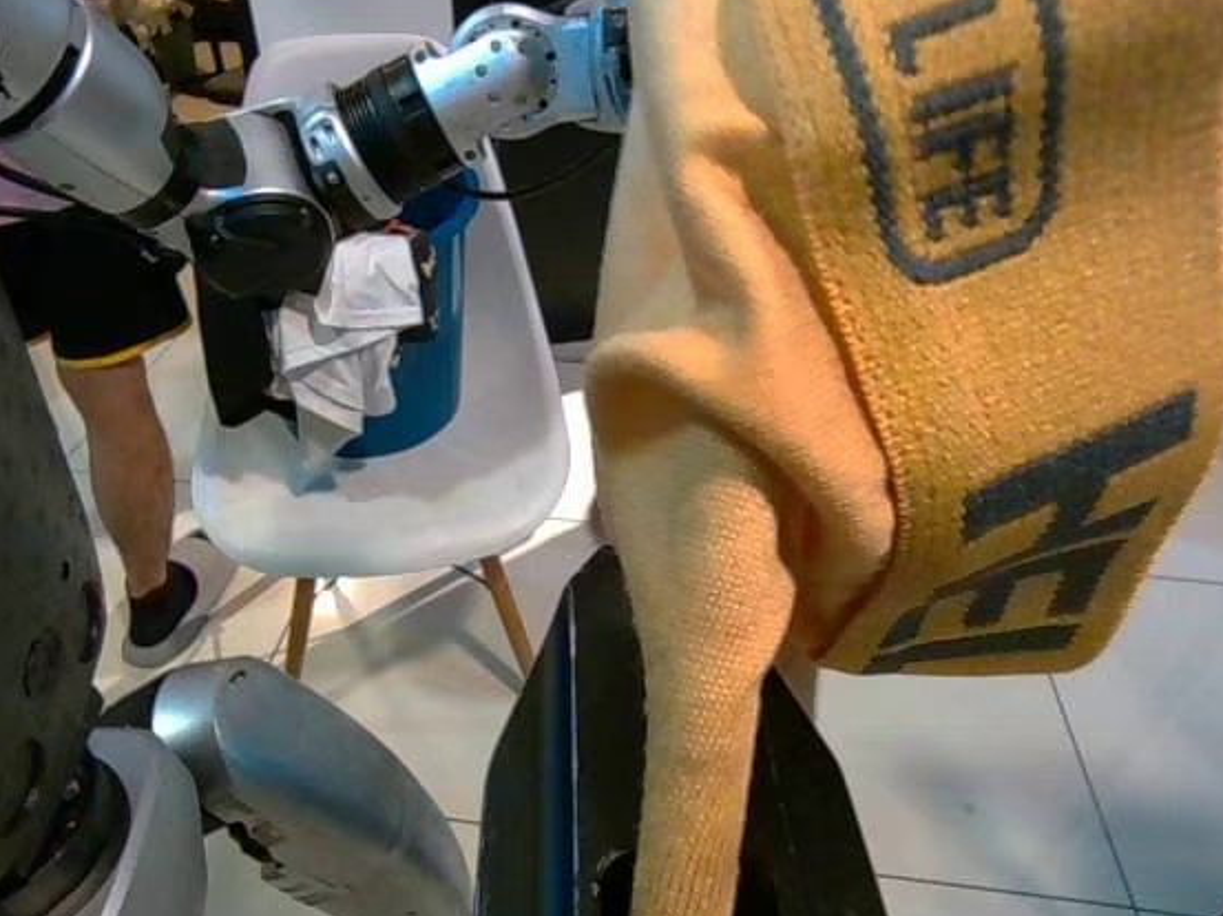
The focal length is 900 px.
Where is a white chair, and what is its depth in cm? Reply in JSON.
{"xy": [403, 512], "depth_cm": 88.1}
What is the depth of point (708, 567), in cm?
6.5
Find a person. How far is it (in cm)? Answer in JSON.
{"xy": [120, 379], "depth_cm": 93.5}
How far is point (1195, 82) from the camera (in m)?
0.07
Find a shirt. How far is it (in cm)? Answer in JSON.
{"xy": [960, 266], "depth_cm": 7.1}
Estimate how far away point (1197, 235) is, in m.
0.07
